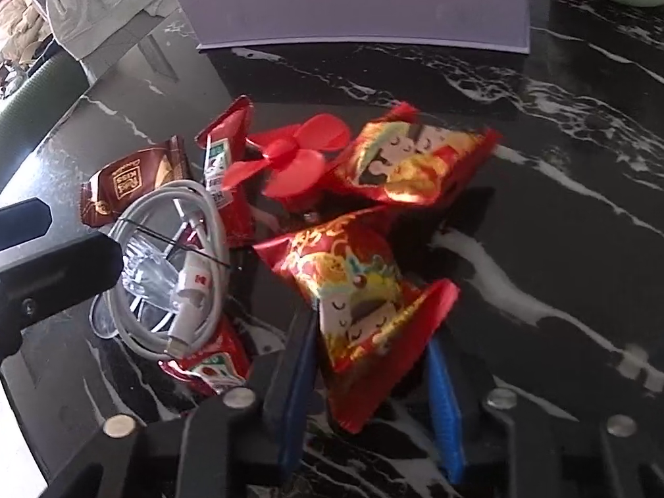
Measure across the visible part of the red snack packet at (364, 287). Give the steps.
True size ~ 5.0 cm
Edge pixels: (333, 220), (405, 373)
Apparent size = sqrt((405 - 333)**2 + (373 - 220)**2) = 169 px
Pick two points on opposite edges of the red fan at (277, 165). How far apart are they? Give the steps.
True size ~ 5.3 cm
Edge pixels: (222, 183), (347, 143)
Apparent size = sqrt((347 - 222)**2 + (183 - 143)**2) = 131 px
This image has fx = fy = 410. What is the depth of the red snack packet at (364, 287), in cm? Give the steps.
Depth = focal length * true size / apparent size = 410 * 5.0 / 169 = 12.1 cm
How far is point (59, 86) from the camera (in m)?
0.747
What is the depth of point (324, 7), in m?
0.210
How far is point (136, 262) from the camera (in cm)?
15.1
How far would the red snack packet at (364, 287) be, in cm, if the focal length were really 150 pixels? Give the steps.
Depth = focal length * true size / apparent size = 150 * 5.0 / 169 = 4.4 cm
